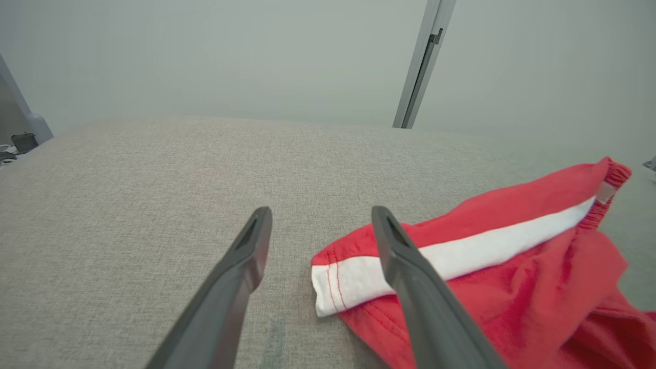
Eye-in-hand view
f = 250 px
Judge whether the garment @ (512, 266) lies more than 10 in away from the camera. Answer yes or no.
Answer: No
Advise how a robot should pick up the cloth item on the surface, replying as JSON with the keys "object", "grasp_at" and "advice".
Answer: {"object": "red garment with a white stripe", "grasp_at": "the end with the white stripe, close to the fingers", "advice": "Pinch the fabric between the fingers, then lift slowly so the rest of the cloth can follow without snagging."}
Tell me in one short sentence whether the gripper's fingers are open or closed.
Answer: The gripper's fingers are open.
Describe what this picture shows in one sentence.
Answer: A two-fingered gripper is held over a grey, fabric-like surface where a red garment with a white stripe lies bunched up on the right, with a pale wall or panel behind.
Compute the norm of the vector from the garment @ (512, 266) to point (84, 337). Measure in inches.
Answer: 10.2
